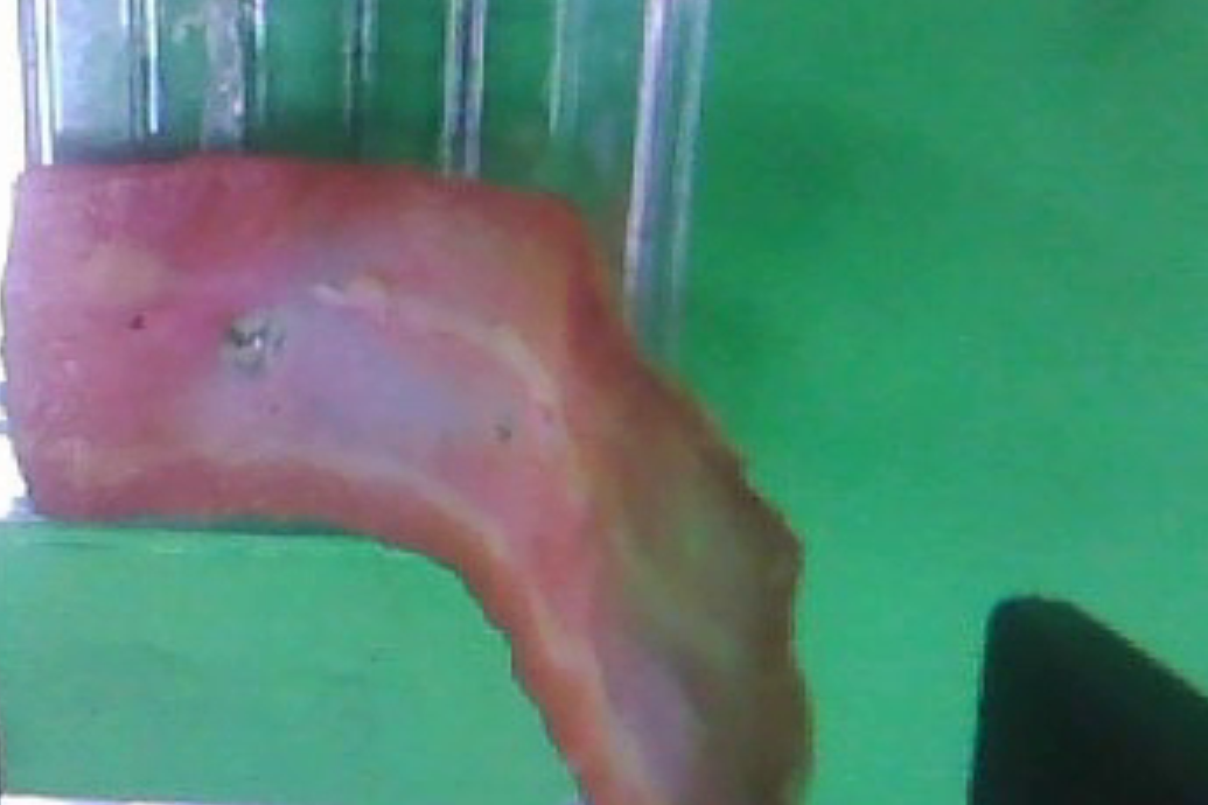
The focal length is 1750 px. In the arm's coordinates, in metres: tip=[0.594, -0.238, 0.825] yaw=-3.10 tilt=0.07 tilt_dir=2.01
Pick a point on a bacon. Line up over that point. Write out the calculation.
Bacon: at (383, 397)
Where the gripper would land: (427, 341)
Gap right in the image ~ -0.005 m
Gap up in the image ~ -0.008 m
Image right, in the arm's axes = (cos(yaw), sin(yaw)) = (cos(-3.10), sin(-3.10)) = (-0.999, -0.042)
Image up, in the arm's axes = (-sin(yaw), cos(yaw)) = (0.042, -0.999)
Move = gap right * image right + gap up * image up = -0.005 * (-0.999, -0.042) + (-0.008) * (0.042, -0.999) = (0.005, 0.008) m
Target = tip + move = (0.594, -0.238) + (0.005, 0.008) = (0.599, -0.230) m
Length of the move = sqrt(0.005**2 + 0.008**2) = 0.009 m
Lined up before moving (within 0.02 m)? 0.009 < 0.02, so yes
